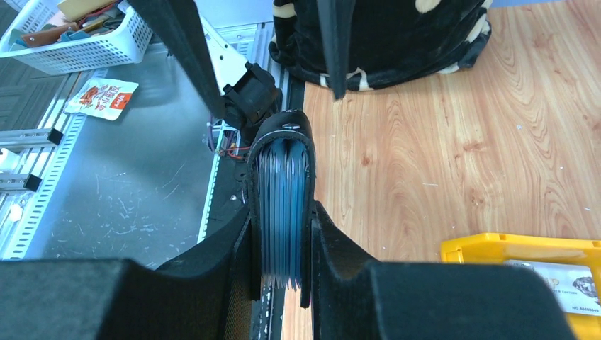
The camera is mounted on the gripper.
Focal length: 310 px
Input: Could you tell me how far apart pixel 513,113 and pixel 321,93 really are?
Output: 0.326 metres.
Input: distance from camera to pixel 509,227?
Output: 0.417 metres.
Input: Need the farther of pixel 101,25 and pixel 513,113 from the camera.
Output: Pixel 101,25.
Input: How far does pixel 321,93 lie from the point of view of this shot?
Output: 0.588 metres.
